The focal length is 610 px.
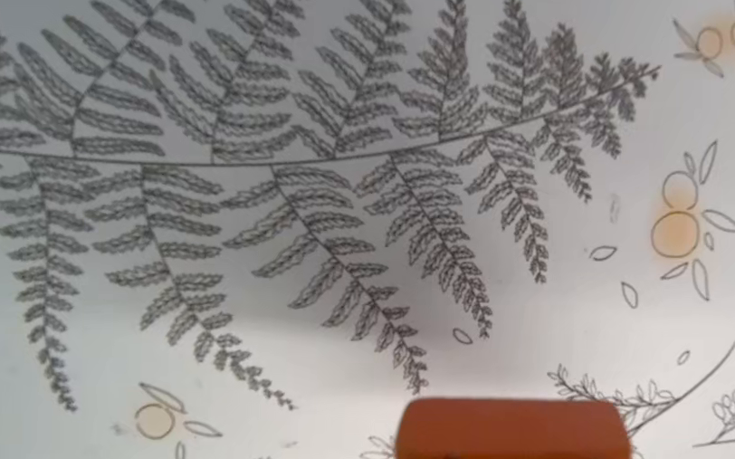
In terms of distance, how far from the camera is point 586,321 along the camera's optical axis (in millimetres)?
140

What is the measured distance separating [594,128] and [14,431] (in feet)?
0.451

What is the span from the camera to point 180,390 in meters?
0.140

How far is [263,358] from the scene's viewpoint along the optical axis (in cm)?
13.9

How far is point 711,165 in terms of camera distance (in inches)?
5.45

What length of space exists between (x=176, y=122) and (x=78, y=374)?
5.2 cm

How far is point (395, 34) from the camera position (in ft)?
0.449

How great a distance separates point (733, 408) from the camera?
141 mm

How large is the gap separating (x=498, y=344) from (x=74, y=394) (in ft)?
0.295

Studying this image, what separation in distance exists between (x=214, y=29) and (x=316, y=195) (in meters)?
0.036

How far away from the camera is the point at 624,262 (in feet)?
0.457

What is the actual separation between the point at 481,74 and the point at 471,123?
10 mm

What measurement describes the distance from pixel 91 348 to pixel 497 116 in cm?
9.7

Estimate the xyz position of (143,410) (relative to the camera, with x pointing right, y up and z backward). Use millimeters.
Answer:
(-45, -37, -140)

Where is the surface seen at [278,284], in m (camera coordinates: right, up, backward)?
(-0.018, -0.012, -0.139)

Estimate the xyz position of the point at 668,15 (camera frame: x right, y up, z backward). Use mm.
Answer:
(71, 47, -137)

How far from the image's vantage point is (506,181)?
138mm

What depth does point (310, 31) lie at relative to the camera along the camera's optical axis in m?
0.137
